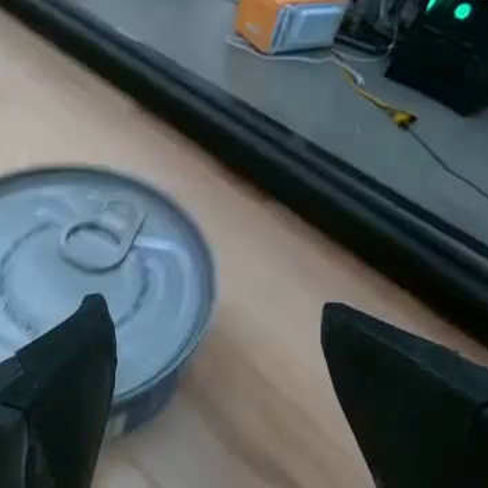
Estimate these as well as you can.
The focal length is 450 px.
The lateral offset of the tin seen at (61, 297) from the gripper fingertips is 42 millimetres left.
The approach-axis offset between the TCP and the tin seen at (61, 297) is 9 millimetres.
